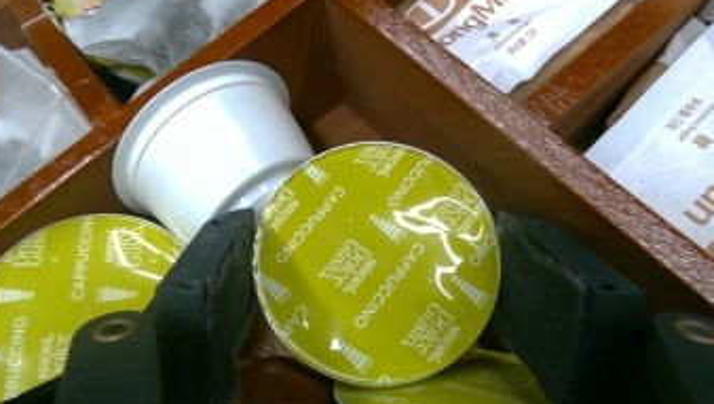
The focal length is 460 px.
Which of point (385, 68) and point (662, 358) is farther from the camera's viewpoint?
point (385, 68)

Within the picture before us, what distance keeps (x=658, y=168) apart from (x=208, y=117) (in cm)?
9.8

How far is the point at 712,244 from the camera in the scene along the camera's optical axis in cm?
9.4

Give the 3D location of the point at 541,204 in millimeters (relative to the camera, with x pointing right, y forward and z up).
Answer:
(36, 91, 0)

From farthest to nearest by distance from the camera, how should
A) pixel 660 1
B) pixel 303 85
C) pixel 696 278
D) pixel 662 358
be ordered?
pixel 303 85 → pixel 660 1 → pixel 696 278 → pixel 662 358

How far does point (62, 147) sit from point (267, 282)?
7.7cm

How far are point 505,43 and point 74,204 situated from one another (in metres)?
0.11

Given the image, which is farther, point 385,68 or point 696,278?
point 385,68

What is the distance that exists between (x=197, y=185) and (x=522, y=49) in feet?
0.28

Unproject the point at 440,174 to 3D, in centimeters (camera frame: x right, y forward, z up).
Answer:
(1.5, 8.7, 0.5)

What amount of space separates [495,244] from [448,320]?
1.6 cm

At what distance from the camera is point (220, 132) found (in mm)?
101

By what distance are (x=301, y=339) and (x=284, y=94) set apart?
0.221ft

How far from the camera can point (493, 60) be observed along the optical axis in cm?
11.8

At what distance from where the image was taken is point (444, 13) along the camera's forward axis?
0.423 feet

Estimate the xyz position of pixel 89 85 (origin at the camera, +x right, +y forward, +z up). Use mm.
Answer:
(-67, 111, 29)

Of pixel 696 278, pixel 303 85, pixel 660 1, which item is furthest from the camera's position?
pixel 303 85

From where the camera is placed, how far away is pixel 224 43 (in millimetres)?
110

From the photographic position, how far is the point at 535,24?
121 millimetres

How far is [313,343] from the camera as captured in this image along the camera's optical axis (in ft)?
0.26

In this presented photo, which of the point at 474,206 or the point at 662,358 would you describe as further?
the point at 474,206

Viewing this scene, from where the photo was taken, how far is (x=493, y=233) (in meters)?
0.09

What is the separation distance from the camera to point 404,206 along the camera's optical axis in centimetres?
8.5
